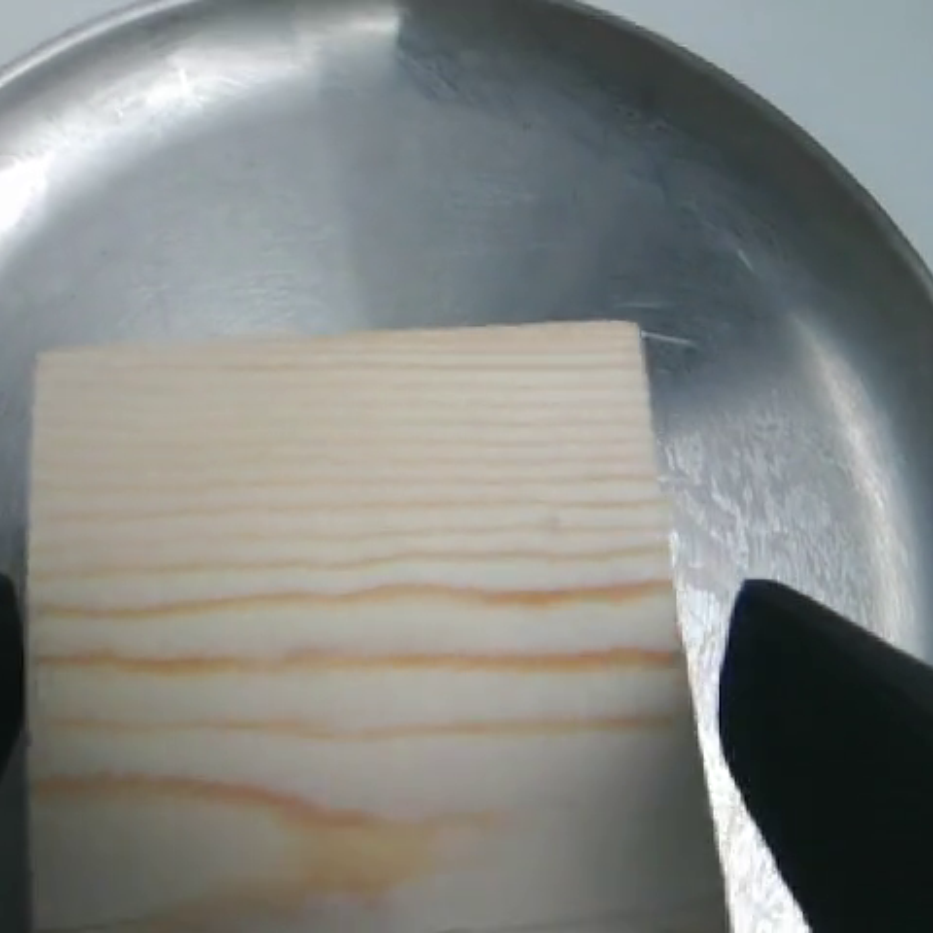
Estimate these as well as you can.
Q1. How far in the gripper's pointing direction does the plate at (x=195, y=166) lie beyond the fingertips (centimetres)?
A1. 12.8 cm more.

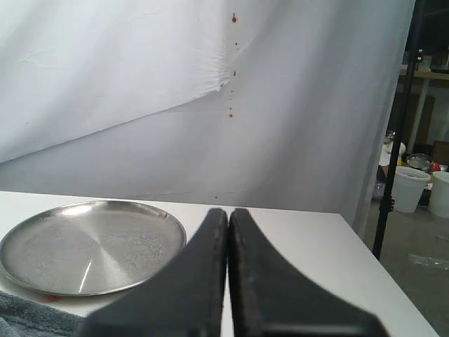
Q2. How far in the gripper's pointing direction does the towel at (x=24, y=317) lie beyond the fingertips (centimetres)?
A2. 18.7 cm more.

